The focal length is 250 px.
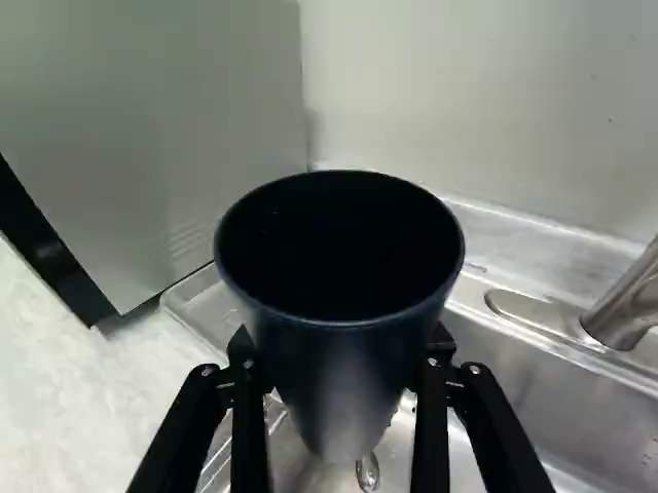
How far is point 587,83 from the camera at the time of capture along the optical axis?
265 millimetres

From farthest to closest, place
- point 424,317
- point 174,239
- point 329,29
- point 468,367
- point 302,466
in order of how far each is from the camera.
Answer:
1. point 329,29
2. point 174,239
3. point 302,466
4. point 468,367
5. point 424,317

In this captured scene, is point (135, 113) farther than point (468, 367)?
Yes

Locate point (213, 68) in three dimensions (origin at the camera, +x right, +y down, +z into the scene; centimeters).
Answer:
(-13.4, -20.3, 25.9)

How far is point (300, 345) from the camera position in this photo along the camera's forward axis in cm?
6.8

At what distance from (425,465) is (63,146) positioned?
313 mm

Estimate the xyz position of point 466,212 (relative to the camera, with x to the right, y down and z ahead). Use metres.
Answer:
(0.201, -0.071, 0.384)

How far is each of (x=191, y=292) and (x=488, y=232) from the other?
44.3 centimetres

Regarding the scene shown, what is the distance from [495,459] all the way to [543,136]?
1.248ft

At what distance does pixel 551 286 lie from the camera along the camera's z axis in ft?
1.193

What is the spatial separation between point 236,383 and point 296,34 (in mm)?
424

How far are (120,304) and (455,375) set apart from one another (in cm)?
33.3

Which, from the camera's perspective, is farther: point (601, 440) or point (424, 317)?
point (601, 440)

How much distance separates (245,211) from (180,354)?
255mm

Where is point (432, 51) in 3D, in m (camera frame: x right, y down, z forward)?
(0.127, -0.278, 0.326)

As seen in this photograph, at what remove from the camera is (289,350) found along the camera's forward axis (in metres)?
0.073

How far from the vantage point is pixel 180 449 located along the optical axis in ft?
0.287

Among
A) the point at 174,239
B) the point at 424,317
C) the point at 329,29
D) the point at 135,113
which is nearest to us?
the point at 424,317

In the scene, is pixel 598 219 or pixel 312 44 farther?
pixel 312 44

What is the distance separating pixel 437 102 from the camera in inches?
13.87

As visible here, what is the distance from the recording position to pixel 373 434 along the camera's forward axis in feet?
0.421

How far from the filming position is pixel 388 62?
0.358m

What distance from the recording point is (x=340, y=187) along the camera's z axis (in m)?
0.121
